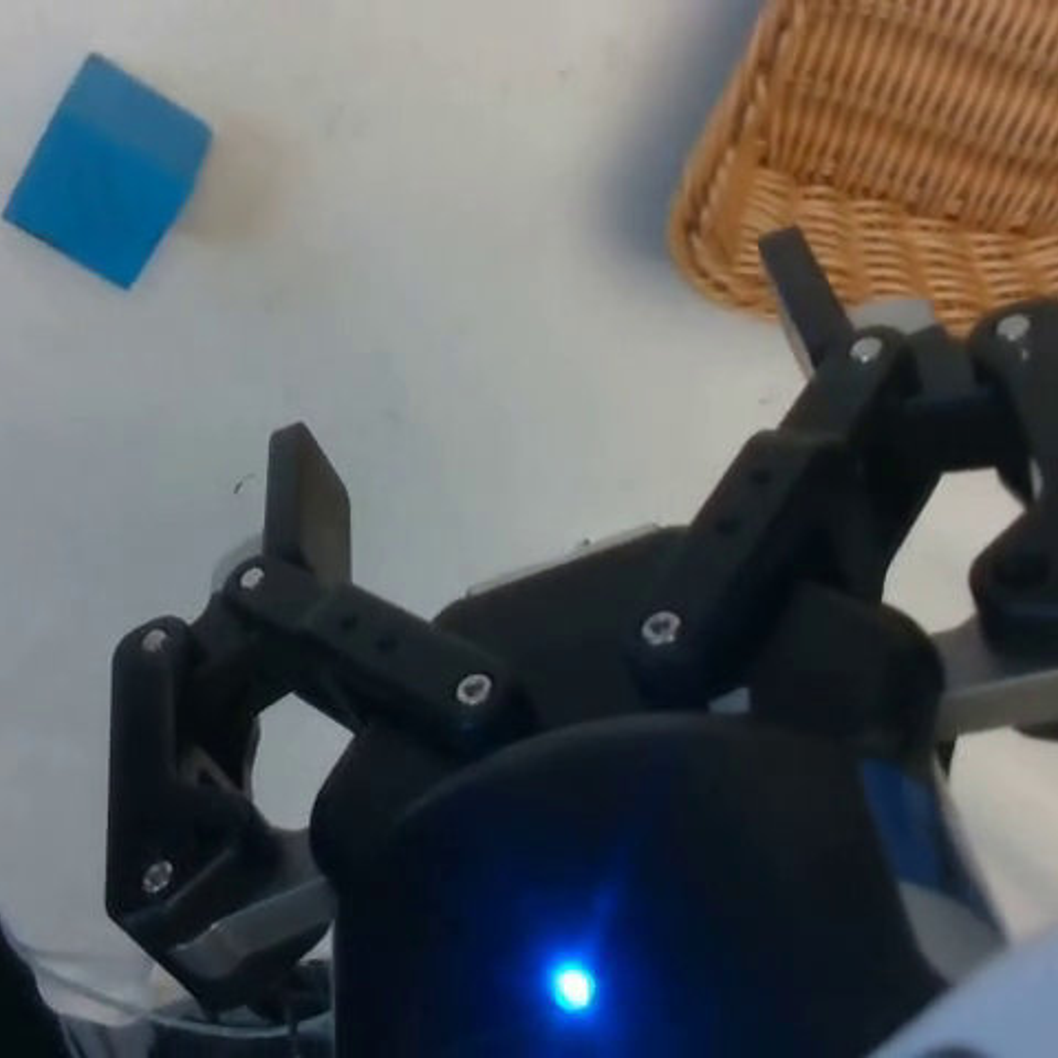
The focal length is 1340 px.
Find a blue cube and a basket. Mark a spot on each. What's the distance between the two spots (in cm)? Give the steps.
Blue cube: at (106, 170), depth: about 44.7 cm
Basket: at (900, 133), depth: about 45.6 cm
Offset in the image plane: about 26.6 cm
Depth offset = 45.6 - 44.7 = 0.9 cm
Total distance = sqrt(offset in the image plane^2 + depth offset^2) = sqrt(26.6^2 + 0.9^2) = 26.6 cm
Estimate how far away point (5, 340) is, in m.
0.552
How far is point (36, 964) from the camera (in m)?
0.855
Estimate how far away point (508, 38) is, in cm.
46.0
